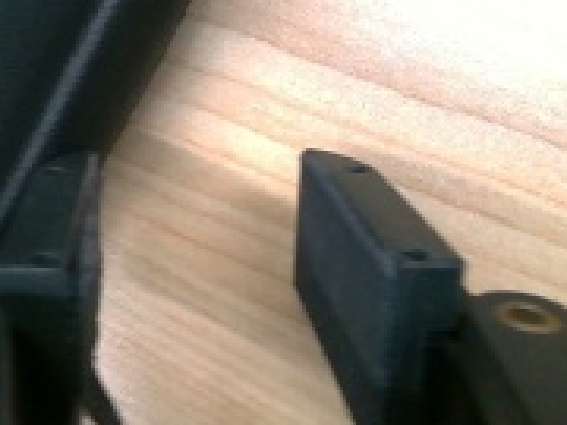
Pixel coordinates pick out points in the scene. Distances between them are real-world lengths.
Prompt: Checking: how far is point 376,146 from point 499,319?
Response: 2.1 inches

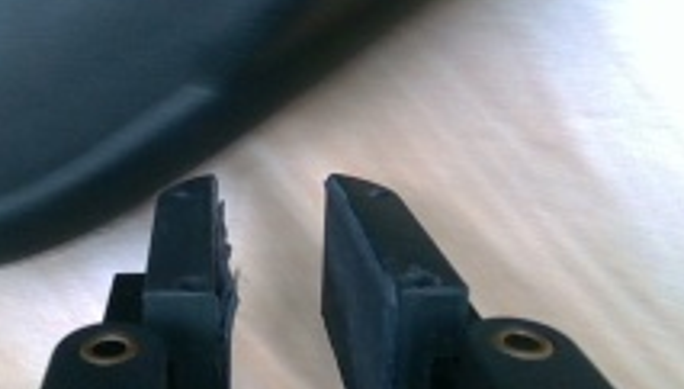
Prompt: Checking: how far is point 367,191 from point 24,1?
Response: 2.6 inches

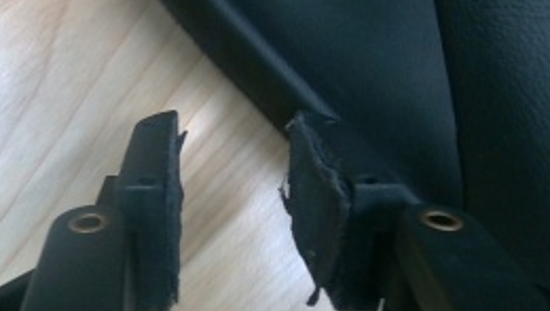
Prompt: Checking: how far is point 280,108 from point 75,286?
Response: 2.9 inches

